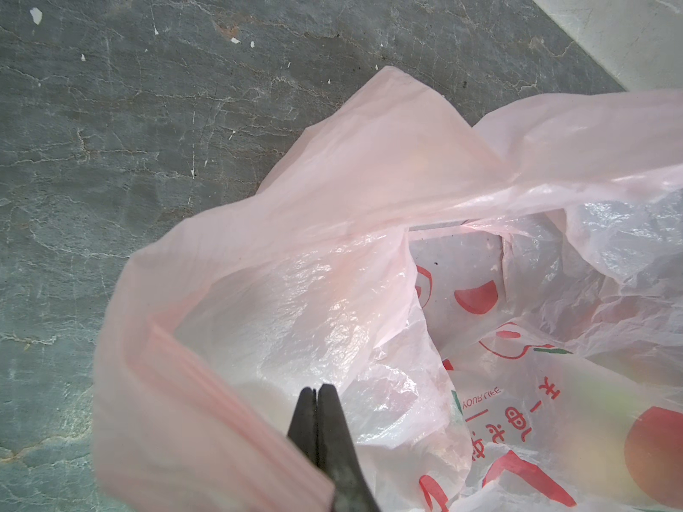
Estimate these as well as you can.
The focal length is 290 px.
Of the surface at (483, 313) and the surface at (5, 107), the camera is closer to the surface at (5, 107).
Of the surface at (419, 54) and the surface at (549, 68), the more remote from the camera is the surface at (549, 68).
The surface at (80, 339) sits 18.0 cm from the camera.
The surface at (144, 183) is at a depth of 19.7 cm.
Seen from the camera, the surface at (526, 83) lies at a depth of 39.0 cm.
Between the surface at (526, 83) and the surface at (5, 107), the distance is 52.6 cm.
